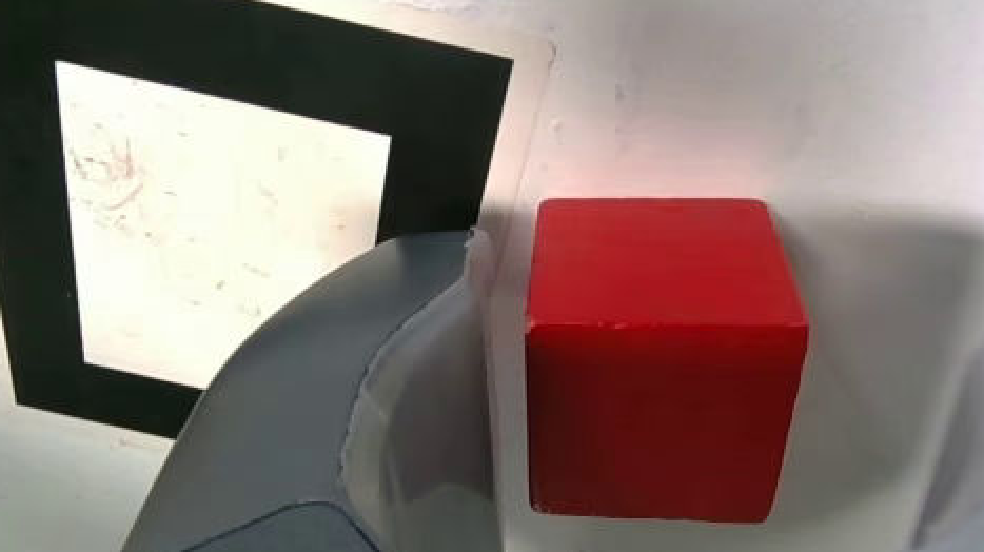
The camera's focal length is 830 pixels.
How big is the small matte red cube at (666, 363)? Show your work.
Real span ≈ 5.3 cm
Endpoints: (666, 201), (666, 517)
Span in the image = 517 - 201 = 316 px
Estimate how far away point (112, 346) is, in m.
0.180
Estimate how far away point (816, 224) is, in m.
0.146
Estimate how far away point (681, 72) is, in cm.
13.3
